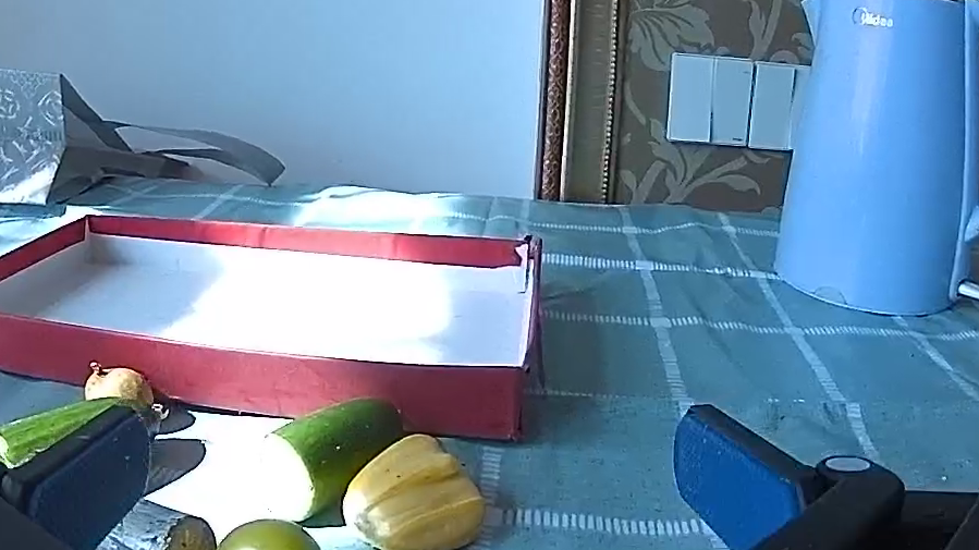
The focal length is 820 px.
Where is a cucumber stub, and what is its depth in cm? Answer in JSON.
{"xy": [314, 454], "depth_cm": 28.3}
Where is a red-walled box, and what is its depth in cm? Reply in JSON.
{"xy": [284, 321], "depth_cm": 45.4}
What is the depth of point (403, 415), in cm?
34.4
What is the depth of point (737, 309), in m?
0.503
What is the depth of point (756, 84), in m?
0.768
